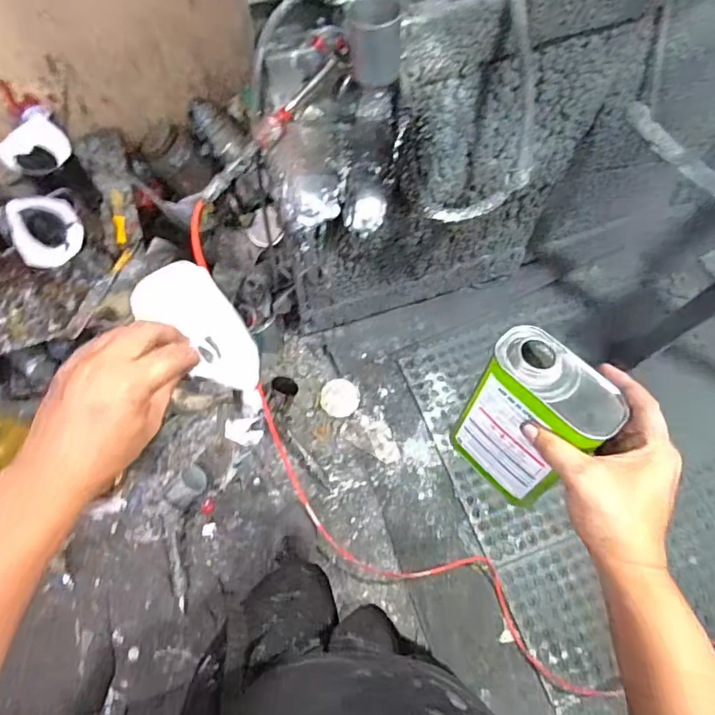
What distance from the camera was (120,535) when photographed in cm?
135.8

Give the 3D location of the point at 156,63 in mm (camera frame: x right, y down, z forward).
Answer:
(-461, -675, 1090)

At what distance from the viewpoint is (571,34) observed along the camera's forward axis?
0.812m

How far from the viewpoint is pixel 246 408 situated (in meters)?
1.448

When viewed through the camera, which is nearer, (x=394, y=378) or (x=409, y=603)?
(x=409, y=603)

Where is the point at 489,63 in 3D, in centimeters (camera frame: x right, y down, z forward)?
(21.6, -48.6, 80.7)

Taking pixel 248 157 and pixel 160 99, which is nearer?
pixel 248 157

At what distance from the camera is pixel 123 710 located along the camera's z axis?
121.4cm

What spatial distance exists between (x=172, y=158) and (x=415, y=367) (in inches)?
34.92

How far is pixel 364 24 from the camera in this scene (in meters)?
0.607

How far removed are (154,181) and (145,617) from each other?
1.112m

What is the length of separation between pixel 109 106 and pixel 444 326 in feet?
3.585

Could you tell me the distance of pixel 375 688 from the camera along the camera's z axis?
371 millimetres

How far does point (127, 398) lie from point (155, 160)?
3.520 feet

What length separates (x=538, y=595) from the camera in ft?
4.350

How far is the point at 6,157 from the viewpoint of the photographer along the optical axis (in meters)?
0.934

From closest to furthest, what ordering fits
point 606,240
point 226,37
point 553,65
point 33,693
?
point 553,65 < point 226,37 < point 33,693 < point 606,240

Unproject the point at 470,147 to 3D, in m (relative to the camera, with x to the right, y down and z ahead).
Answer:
(0.213, -0.403, 0.947)

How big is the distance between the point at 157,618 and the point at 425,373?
0.966 meters

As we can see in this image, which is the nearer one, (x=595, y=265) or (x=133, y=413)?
(x=133, y=413)

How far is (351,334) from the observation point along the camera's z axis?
1.567 meters

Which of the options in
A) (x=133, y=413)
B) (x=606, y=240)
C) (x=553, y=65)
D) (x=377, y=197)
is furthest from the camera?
(x=606, y=240)

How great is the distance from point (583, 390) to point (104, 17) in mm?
1173
